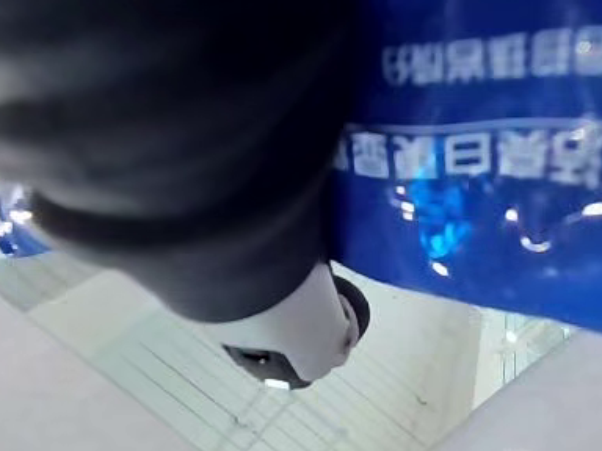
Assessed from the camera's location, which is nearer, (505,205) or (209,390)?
(505,205)

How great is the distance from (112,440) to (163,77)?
780 mm

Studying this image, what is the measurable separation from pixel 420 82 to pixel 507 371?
1.606ft

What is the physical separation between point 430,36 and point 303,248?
54 millimetres

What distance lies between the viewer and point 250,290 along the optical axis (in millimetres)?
115

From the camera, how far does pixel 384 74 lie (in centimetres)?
9.4

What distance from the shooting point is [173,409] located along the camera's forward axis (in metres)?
0.671

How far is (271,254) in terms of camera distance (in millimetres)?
106

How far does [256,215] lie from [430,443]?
1.850 ft

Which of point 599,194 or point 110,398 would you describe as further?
point 110,398

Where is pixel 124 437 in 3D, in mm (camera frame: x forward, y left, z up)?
(717, 256, -312)

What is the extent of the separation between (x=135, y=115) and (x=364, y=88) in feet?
0.135

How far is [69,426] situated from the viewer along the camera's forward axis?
744mm

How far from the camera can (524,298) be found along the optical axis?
3.87 inches

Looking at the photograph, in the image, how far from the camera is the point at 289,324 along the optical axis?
130 mm

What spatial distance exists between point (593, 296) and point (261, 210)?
2.66 inches

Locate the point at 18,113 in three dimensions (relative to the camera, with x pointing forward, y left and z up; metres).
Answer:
(0.077, 0.042, 0.017)

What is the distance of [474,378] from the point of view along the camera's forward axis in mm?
520

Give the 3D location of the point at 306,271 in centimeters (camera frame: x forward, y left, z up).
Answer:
(11.9, -0.2, -1.2)

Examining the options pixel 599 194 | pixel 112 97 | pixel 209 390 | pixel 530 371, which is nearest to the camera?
pixel 112 97

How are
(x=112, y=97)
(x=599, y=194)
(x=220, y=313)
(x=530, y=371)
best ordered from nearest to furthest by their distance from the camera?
(x=112, y=97) → (x=599, y=194) → (x=220, y=313) → (x=530, y=371)

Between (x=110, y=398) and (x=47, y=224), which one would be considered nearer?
(x=47, y=224)

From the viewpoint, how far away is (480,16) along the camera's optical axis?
9.6 cm
